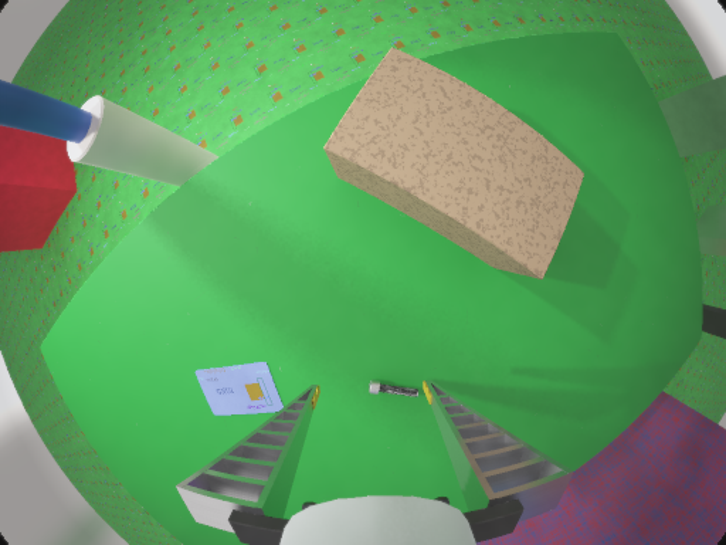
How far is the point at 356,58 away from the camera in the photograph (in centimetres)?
82.7

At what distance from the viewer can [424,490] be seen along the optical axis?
24.6cm

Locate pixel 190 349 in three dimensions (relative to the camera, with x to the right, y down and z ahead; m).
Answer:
(-0.171, 0.076, 0.231)

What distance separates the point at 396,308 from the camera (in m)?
0.22

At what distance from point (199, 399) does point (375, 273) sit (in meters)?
0.23

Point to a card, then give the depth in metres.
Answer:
(240, 389), 0.233 metres

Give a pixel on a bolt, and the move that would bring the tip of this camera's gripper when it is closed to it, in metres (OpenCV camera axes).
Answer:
[390, 388], offset (0.018, 0.023, 0.051)

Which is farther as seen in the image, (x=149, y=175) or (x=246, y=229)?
(x=149, y=175)

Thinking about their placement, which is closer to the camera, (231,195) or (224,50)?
(231,195)

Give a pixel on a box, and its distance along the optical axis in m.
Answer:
(457,163), 0.137 m

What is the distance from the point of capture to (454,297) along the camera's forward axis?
0.22m

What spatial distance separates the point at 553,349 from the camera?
0.737 ft

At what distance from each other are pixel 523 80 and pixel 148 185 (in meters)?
1.29

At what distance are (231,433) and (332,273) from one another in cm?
21.0

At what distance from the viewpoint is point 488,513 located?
0.185 ft

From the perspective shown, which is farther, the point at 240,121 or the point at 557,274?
the point at 240,121

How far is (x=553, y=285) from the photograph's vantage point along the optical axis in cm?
21.8

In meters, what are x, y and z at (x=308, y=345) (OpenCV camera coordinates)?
(-0.046, 0.062, 0.227)

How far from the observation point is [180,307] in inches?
8.92

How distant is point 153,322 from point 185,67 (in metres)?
1.29
